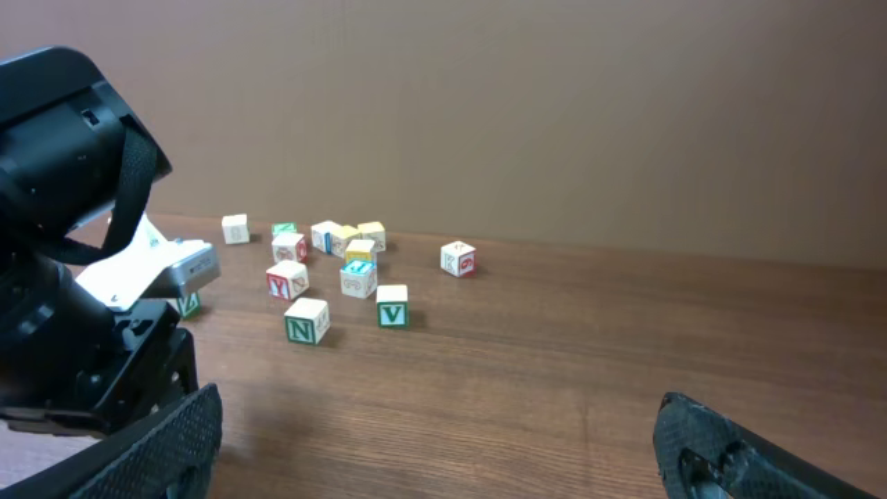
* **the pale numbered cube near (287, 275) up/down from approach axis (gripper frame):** Down: 15.2cm
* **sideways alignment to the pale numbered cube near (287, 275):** Left: 16.3cm
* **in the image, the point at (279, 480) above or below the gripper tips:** Below
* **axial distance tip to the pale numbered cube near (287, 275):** 34.8cm
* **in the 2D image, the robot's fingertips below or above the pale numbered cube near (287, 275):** Below
